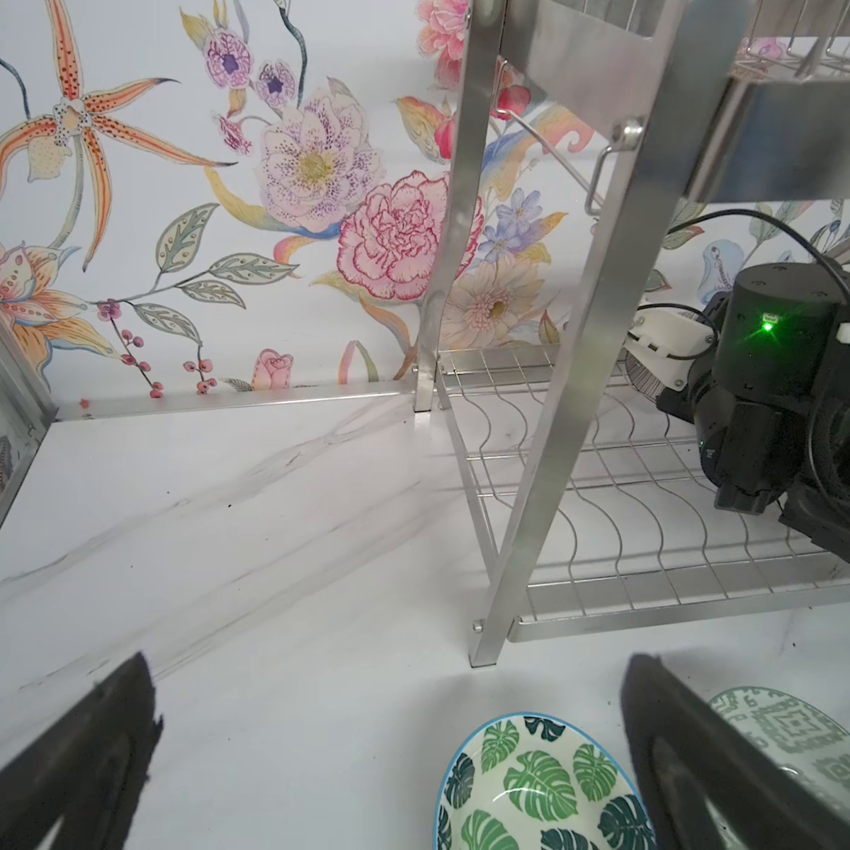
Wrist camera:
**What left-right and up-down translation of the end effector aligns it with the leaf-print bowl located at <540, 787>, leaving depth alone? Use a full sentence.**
Depth aside, aligning with the leaf-print bowl located at <540, 787> needs a move of 9.9cm right and 25.1cm down.

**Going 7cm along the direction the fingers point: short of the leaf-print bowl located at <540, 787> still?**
Yes.

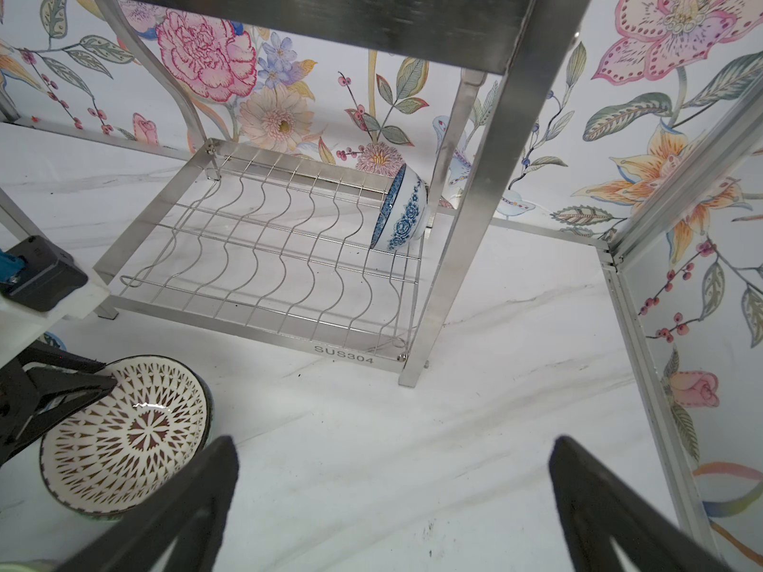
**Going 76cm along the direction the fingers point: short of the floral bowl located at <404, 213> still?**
No.

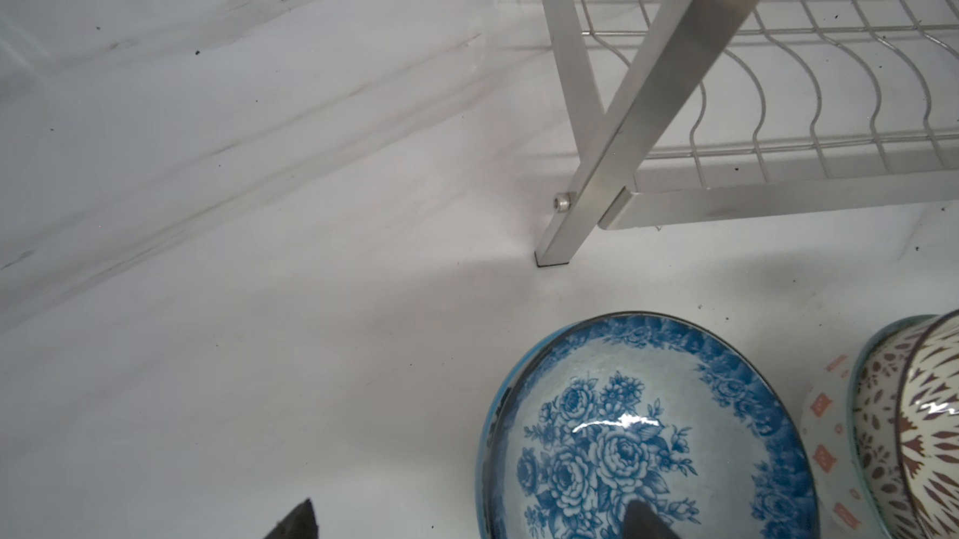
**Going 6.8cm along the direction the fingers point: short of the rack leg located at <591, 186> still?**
Yes.

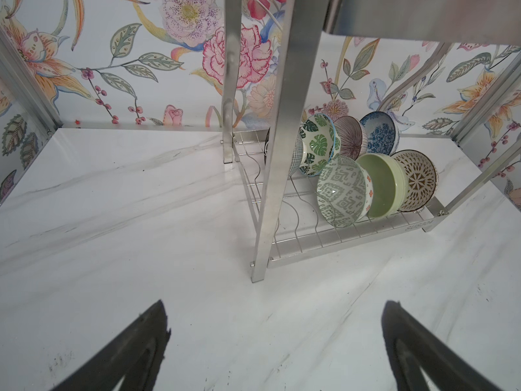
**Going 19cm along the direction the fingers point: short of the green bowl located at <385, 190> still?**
Yes.

